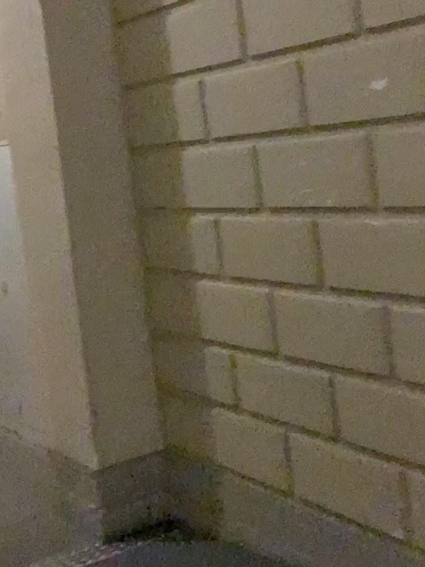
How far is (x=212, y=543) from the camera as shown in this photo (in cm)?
444

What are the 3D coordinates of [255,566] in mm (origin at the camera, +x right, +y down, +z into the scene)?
(167, 1100, 4010)

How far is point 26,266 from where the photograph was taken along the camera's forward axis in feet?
16.1

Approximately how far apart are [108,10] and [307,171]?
1.52 m

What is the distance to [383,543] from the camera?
3.49m

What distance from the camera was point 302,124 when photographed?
3479 millimetres

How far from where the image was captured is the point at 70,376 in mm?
4832

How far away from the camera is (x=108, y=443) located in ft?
15.4

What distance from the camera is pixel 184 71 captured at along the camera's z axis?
4095 mm

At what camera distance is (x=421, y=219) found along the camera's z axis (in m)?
3.06

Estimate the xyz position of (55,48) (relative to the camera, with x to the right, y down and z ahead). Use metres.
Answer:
(-0.71, -1.06, 4.49)

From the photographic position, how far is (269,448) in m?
4.02

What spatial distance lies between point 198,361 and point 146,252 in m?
0.56

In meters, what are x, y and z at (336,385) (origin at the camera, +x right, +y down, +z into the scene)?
(0.43, 0.36, 3.57)

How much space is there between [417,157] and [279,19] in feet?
2.67
